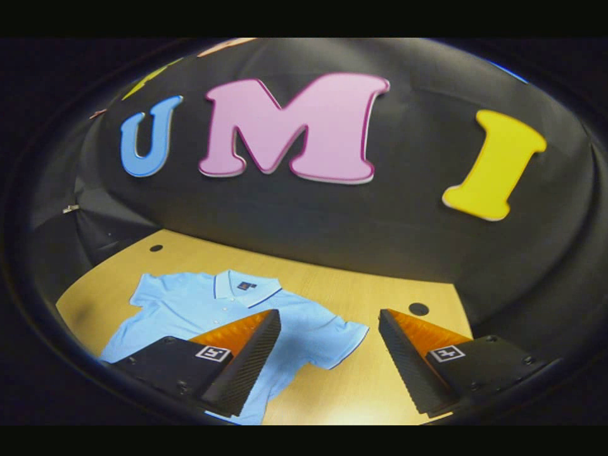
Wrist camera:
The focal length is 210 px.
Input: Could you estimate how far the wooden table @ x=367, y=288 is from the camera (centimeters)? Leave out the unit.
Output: 54.4
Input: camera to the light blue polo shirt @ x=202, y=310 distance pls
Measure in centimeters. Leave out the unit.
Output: 41.4
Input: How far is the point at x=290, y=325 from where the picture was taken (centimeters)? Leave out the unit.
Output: 39.6
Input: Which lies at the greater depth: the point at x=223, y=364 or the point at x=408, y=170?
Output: point at x=408, y=170
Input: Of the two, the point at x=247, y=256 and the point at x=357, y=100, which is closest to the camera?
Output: point at x=357, y=100
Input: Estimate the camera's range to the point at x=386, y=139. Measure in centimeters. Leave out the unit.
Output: 33.4
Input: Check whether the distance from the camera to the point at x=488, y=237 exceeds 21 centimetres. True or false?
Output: true
